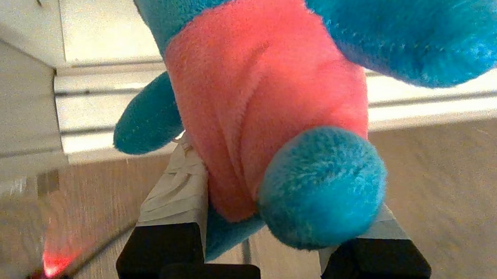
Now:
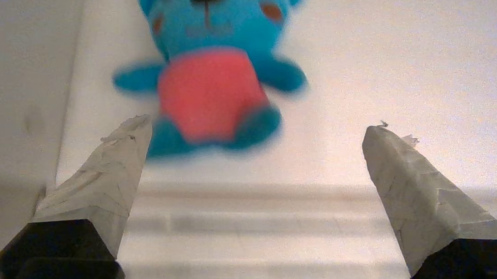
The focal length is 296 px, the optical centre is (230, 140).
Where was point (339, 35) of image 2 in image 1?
out of view
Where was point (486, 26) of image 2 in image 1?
out of view
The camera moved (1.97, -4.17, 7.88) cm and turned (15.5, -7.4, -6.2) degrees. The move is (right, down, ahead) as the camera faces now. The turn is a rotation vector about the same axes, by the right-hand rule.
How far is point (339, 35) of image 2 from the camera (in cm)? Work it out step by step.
In image 1: out of view, so can't triangulate
Depth by eye ≈ 30.7 cm
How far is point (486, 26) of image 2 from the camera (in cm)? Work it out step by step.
In image 1: out of view, so can't triangulate
Depth by eye ≈ 32.7 cm
